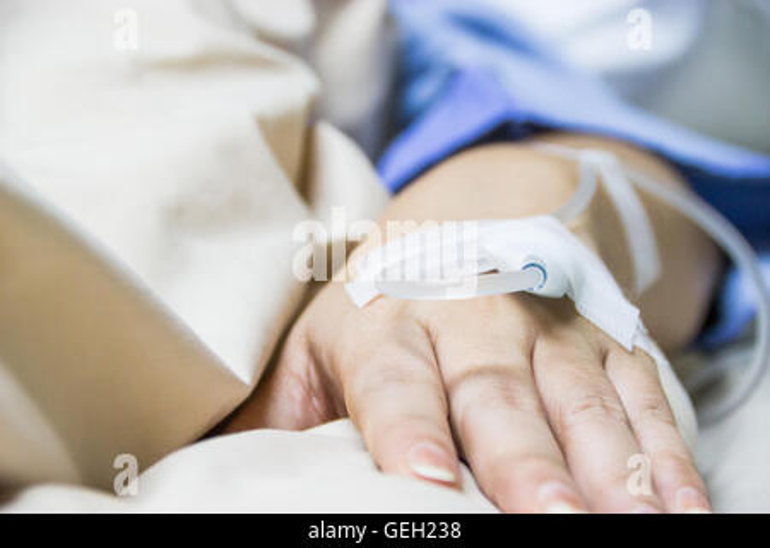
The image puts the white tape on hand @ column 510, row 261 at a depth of 30.4 centimetres.
